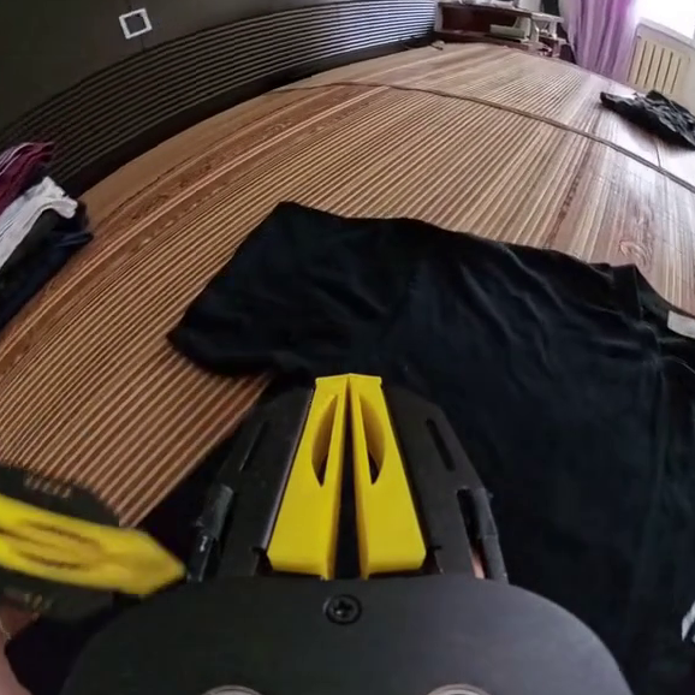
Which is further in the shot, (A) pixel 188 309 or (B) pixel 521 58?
(B) pixel 521 58

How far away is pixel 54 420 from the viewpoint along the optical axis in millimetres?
370

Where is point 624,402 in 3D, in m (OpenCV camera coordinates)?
(0.312, 0.064, 0.303)

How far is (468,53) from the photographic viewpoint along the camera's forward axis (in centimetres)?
130.7

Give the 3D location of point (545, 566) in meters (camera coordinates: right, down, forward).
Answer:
(0.178, 0.198, 0.237)

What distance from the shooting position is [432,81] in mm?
927

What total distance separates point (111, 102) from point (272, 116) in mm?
644

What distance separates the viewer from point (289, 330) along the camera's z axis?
404 mm

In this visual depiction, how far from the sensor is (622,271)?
0.38 metres

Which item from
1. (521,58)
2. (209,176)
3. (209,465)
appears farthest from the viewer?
(521,58)

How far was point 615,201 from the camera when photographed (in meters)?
0.50

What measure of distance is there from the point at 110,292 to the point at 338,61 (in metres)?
1.67

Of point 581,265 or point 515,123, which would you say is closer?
point 581,265

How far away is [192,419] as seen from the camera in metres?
0.36

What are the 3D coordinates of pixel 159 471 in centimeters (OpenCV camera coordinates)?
(-20.9, 14.0, 32.8)

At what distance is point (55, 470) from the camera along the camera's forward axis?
327 mm

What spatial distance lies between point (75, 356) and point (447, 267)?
57.9cm

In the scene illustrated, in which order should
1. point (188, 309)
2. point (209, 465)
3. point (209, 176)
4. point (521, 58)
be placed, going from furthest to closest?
point (521, 58) > point (209, 176) > point (188, 309) > point (209, 465)

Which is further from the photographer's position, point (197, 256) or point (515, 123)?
point (515, 123)

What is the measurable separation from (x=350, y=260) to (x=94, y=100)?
1.19m

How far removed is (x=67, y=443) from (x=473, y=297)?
1.867 feet

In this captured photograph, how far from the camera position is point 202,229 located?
1.835ft

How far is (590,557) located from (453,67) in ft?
5.26
